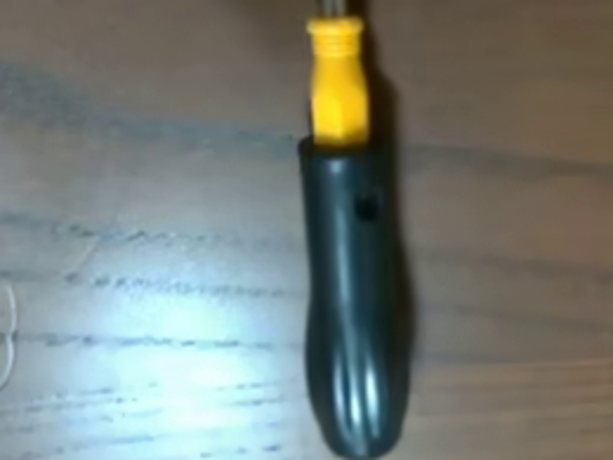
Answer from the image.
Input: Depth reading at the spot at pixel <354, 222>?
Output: 153 millimeters
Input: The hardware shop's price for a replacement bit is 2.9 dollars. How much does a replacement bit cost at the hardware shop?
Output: A replacement bit costs 2.9 dollars.
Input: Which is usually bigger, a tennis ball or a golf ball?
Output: A tennis ball.
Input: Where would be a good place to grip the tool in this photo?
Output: Around its thick black handle.
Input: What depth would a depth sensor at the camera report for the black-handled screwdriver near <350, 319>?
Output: 161 millimeters
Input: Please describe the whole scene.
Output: A tool with a black handle and a yellow collar lies on a brown wooden surface. Bright light reflects off the wood to the left of the tool, and a bit of a thin white strand shows at the left edge. The picture is slightly blurry.
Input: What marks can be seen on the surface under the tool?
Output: It has dark, streaky wood grain lines running across it.
